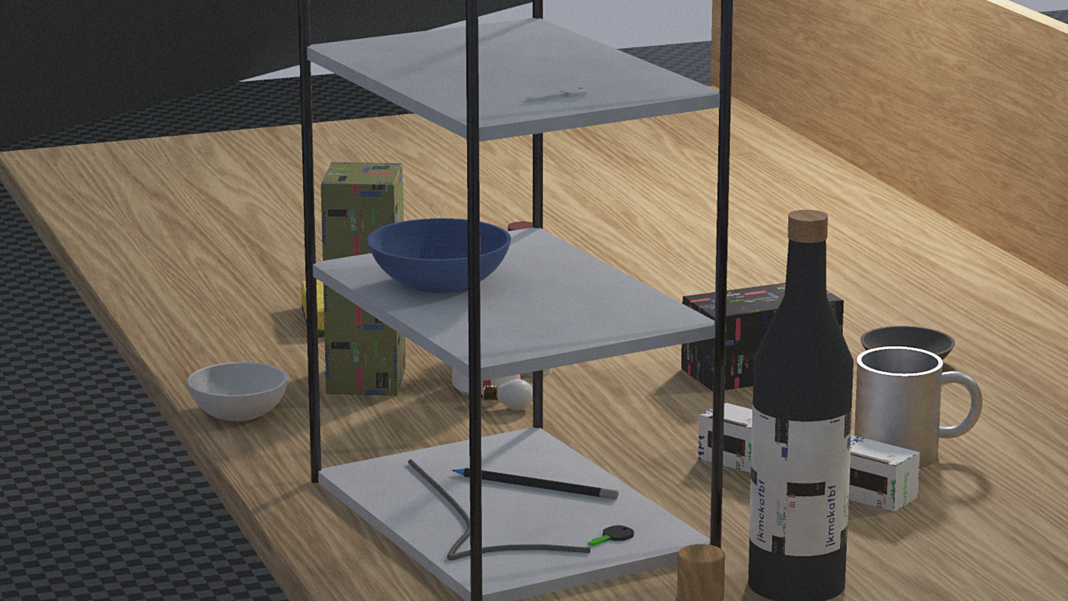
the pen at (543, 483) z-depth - 2.37 metres
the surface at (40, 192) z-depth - 3.25 metres
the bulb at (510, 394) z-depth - 2.56 metres
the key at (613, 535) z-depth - 2.27 metres
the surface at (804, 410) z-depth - 2.13 metres
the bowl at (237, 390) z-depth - 2.60 metres
